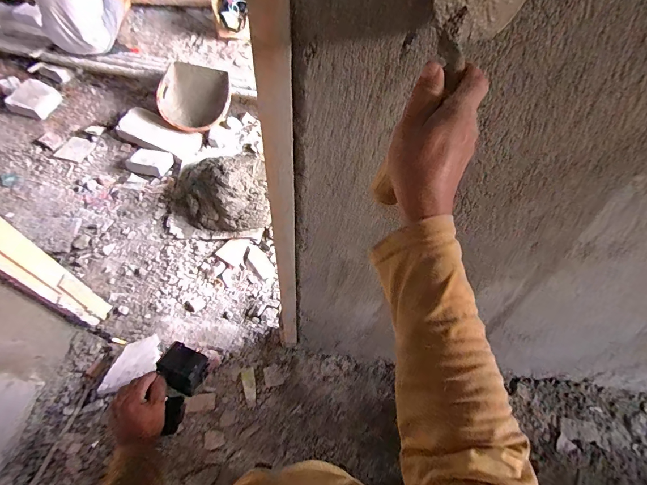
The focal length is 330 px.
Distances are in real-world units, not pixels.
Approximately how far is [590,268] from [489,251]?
0.199 m

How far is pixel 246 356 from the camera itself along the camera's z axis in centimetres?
136.6

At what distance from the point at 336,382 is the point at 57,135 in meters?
2.084

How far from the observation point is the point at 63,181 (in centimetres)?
178.2

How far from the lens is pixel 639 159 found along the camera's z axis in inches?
16.73

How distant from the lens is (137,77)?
2157 millimetres

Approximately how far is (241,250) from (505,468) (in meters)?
1.513

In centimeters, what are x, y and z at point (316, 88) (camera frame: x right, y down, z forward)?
(-0.8, -17.9, 38.9)

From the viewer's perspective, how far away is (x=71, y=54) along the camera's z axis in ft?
6.897

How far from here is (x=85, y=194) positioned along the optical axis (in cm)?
176.1

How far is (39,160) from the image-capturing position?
183.4cm

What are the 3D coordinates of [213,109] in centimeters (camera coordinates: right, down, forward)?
(-72.3, -87.6, 219.6)

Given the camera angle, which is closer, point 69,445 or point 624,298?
point 624,298

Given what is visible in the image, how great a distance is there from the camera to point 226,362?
1.356 metres

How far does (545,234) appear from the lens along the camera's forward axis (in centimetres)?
56.0

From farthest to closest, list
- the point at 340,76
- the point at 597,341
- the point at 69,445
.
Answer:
the point at 69,445
the point at 597,341
the point at 340,76

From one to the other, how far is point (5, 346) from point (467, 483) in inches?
53.06

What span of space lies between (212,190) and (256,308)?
0.637 meters

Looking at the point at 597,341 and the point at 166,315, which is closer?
the point at 597,341

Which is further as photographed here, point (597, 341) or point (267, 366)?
point (267, 366)

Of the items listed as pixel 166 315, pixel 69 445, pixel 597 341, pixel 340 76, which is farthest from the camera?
pixel 166 315

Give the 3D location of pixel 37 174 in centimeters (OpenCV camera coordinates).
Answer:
(-153.1, -36.3, 179.3)

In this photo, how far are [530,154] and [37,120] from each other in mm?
2509
